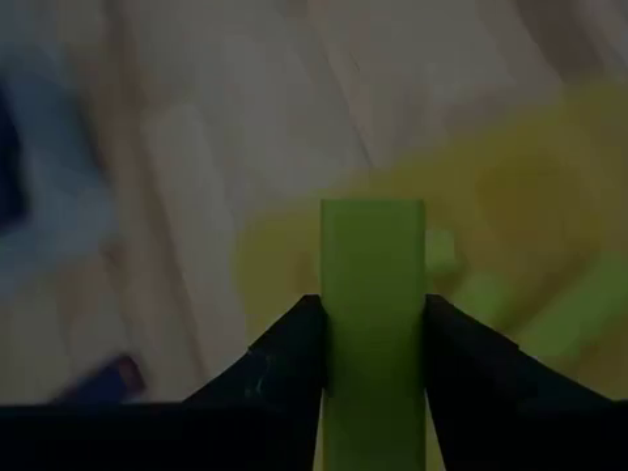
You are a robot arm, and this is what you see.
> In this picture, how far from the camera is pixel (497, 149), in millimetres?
That's 236 millimetres.
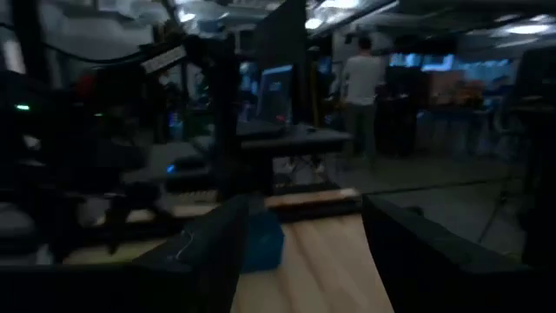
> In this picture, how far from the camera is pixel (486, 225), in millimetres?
That's 2368 millimetres.
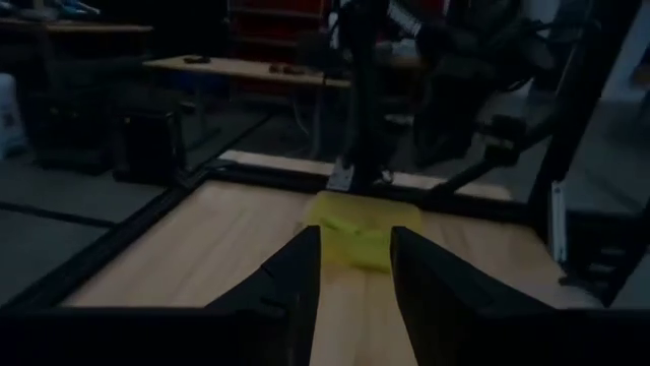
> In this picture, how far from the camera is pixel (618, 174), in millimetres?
That's 3216 millimetres.
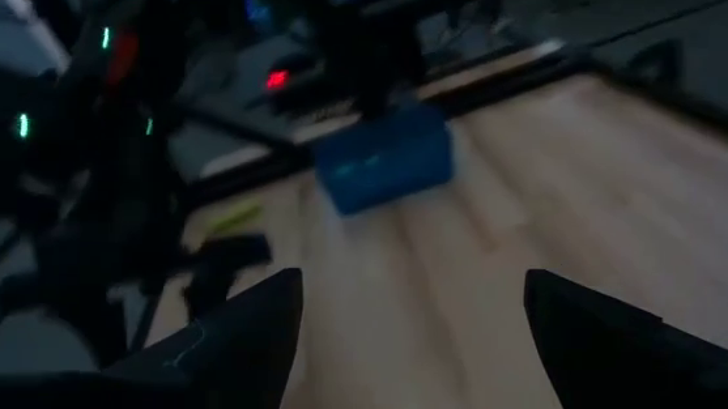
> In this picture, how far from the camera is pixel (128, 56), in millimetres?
That's 317 millimetres.
